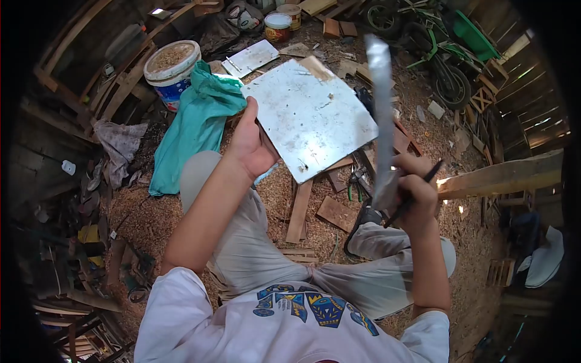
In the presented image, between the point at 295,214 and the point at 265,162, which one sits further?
the point at 295,214

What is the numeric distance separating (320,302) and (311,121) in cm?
32.4

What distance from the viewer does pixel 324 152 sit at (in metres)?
0.293

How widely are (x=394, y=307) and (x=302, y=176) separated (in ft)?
1.337

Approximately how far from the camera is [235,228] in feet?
1.191

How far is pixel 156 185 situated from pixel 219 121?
0.424 metres

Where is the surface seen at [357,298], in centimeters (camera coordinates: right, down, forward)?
(16.7, 28.8, 39.6)

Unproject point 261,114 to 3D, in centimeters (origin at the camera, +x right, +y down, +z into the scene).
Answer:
(-5.7, -12.8, 31.0)

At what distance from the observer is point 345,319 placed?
242 mm

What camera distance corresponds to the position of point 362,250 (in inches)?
26.64

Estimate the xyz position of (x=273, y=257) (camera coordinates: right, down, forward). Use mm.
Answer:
(-50, 179, 449)

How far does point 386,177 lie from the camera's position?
17.5 centimetres

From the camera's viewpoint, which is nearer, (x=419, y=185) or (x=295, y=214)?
(x=419, y=185)

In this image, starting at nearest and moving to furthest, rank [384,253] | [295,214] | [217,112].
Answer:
[384,253], [217,112], [295,214]

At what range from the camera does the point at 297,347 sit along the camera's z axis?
0.161 meters

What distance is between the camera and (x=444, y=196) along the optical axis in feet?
2.321

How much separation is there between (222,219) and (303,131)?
20.0 centimetres

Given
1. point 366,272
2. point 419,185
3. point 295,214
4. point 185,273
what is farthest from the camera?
point 295,214

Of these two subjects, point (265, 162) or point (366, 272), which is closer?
point (265, 162)

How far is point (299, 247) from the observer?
31.96 inches

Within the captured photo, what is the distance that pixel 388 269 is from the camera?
15.21 inches

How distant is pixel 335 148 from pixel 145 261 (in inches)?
39.93

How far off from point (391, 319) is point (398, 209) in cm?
89.6
